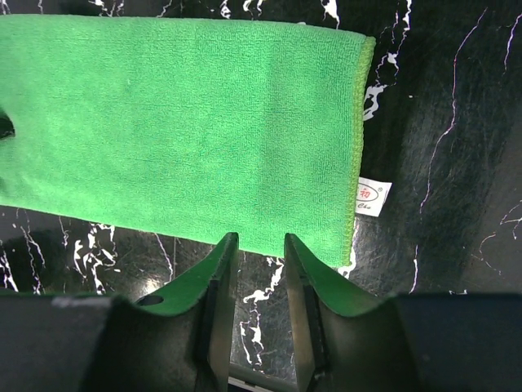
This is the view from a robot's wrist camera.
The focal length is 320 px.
**camera to the towel located at (198,130) distance pls
Round it.**
Measured from the camera, the towel located at (198,130) is 0.21 meters away.

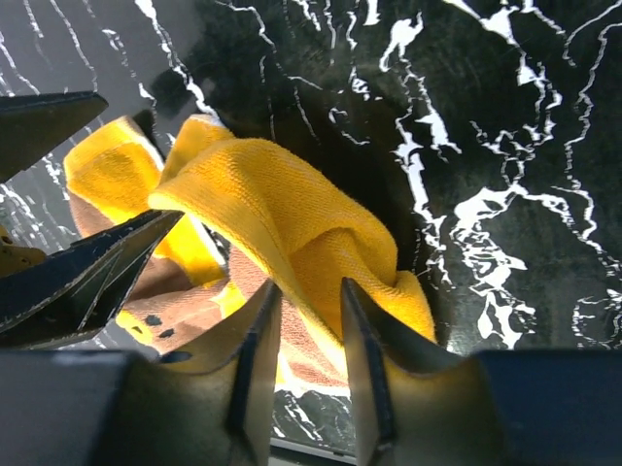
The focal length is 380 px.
**camera to the cloth located at (294,230) distance pls
Round it.**
Measured from the camera, the cloth located at (294,230) is 0.15 meters away.

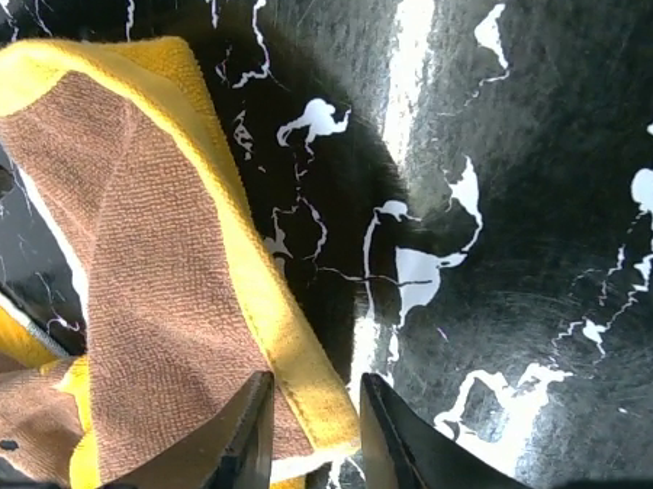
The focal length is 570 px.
**camera to the cloth located at (111,132) distance pls
Round it.**
Measured from the camera, the cloth located at (111,132) is 0.16 meters away.

